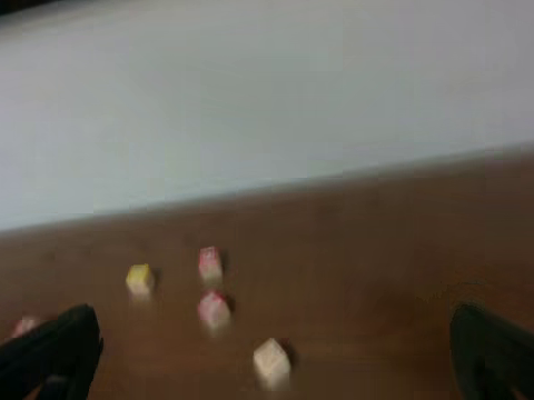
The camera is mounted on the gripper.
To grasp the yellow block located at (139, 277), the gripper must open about 0.048 metres.
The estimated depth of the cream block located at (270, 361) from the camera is 0.408 metres.
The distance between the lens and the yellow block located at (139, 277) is 0.552 metres.
